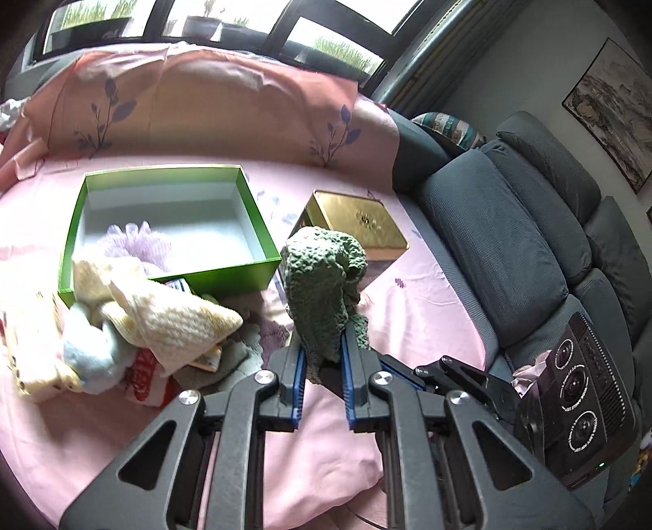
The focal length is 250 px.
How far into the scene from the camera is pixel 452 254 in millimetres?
793

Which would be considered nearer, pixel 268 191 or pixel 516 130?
pixel 268 191

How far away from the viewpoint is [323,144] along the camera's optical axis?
60.5 cm

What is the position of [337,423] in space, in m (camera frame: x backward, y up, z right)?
(-0.274, -0.199, 0.013)

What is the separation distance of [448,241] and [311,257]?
831mm

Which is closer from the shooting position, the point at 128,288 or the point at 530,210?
the point at 128,288

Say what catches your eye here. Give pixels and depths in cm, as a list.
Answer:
- open green box [163,228]: 31.4 cm
- crumpled green cloth [322,285]: 9.7 cm
- grey sofa [530,245]: 63.6 cm
- cream knitted towel [171,322]: 16.3 cm

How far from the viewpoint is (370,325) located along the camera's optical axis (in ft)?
1.315

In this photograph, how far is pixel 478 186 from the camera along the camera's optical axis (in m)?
0.748

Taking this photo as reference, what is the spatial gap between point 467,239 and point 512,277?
0.202 metres

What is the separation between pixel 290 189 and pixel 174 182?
0.823 ft

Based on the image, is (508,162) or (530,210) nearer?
(530,210)

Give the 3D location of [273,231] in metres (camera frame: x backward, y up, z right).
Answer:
(-0.419, 0.060, -0.092)

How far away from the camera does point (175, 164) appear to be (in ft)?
1.303

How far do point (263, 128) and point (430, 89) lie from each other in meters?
1.071

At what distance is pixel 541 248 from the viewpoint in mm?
622

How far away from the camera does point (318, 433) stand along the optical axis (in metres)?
0.256

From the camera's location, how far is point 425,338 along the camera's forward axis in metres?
0.451
